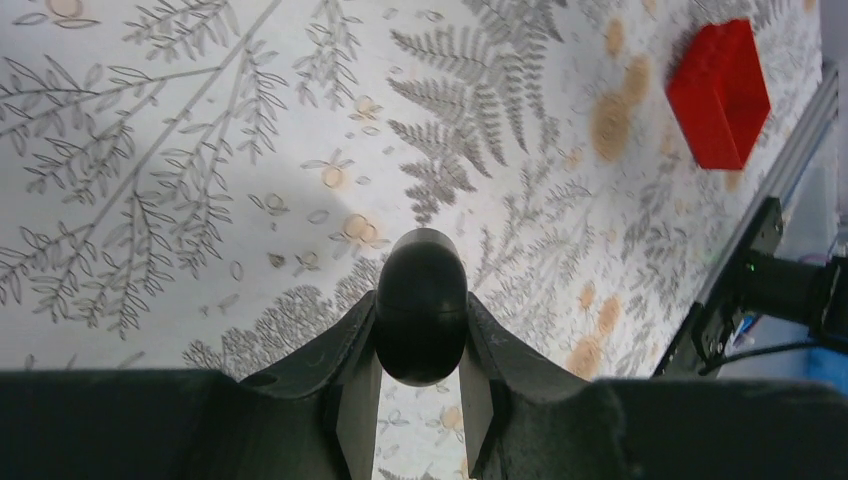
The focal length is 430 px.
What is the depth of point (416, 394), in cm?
23.2
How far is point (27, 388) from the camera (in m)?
0.034
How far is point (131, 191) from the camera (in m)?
0.142
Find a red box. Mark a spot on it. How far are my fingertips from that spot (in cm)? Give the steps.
Where the fingertips would meet: pixel (419, 298), depth ≈ 14.9 cm
Red box: pixel (716, 75), depth ≈ 29.5 cm
Forward = object depth - fingertip depth = 29.5 - 14.9 = 14.6 cm
Right of the fingertips ≈ 20.4 cm
Down from the fingertips ≈ -13.6 cm
Total distance = sqrt(forward^2 + right^2 + down^2) = sqrt(14.6^2 + 20.4^2 + (-13.6)^2) = 28.5 cm
